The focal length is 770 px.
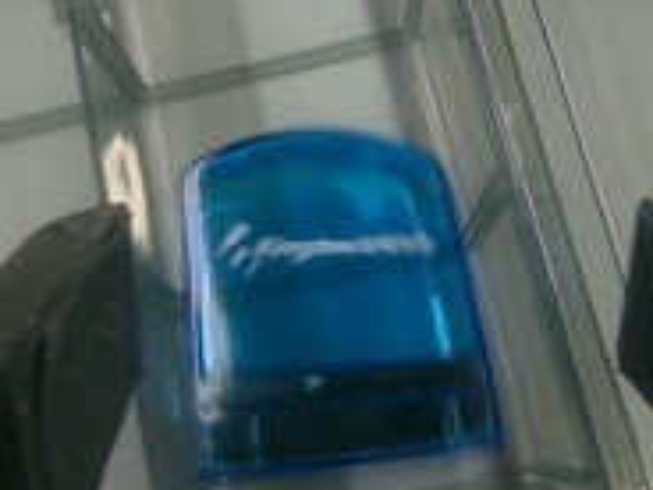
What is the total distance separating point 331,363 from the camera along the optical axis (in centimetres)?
13.2

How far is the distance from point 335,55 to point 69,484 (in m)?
0.12

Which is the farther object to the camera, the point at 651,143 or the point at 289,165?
the point at 651,143

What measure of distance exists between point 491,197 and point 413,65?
0.04m

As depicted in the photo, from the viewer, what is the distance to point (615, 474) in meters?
0.12

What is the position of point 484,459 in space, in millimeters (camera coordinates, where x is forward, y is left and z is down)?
(150, -31, 42)

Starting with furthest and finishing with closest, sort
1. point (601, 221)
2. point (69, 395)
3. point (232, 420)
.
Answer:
point (601, 221), point (232, 420), point (69, 395)

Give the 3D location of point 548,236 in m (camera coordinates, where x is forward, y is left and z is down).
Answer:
(0.129, -0.037, -0.001)

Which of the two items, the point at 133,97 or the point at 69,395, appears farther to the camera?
the point at 133,97

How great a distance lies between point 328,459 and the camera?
5.18 inches

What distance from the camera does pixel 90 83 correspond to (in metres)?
0.17

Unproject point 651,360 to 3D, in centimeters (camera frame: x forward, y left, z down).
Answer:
(9.5, -4.0, 1.4)

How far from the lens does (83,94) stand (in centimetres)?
17.0

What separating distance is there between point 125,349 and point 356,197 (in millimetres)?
58

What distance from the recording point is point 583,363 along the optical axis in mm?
123

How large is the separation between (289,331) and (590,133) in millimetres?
81

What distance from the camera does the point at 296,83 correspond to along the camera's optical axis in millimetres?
172

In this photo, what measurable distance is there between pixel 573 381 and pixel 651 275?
3.6cm

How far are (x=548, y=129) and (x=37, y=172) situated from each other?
111 millimetres

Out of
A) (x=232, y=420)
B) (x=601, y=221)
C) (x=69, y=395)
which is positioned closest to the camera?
(x=69, y=395)

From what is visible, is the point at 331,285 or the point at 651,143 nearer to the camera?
the point at 331,285

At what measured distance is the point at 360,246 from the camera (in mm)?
137

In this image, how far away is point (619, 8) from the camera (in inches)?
6.79
